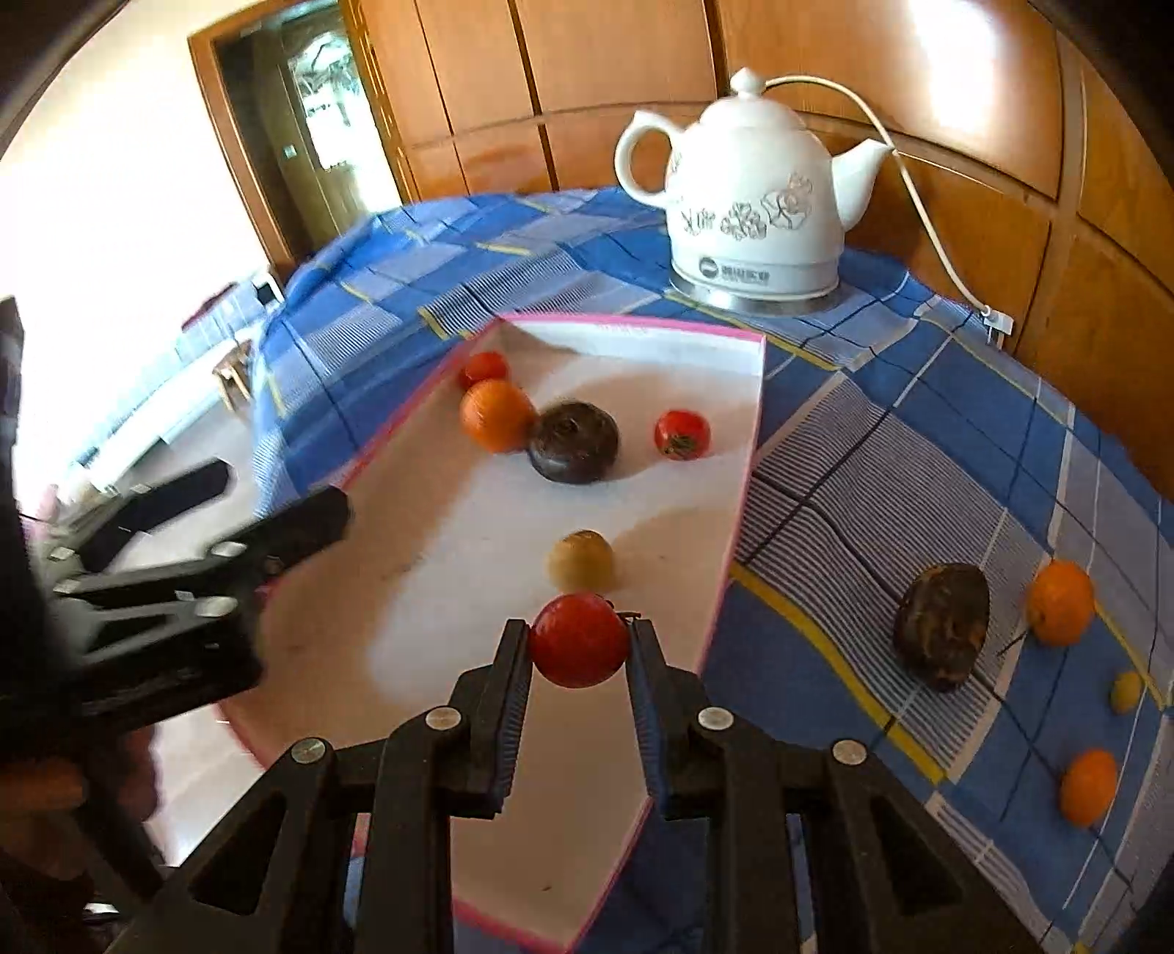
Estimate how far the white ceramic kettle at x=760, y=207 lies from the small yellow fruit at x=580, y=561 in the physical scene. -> roughly 267 mm
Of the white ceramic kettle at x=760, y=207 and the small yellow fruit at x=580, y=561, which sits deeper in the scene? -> the white ceramic kettle
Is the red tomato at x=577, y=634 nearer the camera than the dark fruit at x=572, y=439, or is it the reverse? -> the red tomato
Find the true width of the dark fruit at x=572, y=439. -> roughly 43 mm
